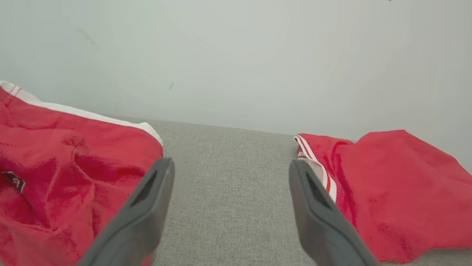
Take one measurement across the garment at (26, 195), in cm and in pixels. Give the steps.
Real size ≈ 13.4 cm
Opposite edges: (2, 263), (60, 105)
Size in the image = √((60 − 2)² + (263 − 105)²) = 168 px
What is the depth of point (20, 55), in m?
0.579
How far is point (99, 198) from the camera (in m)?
0.204
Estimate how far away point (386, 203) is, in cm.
26.2
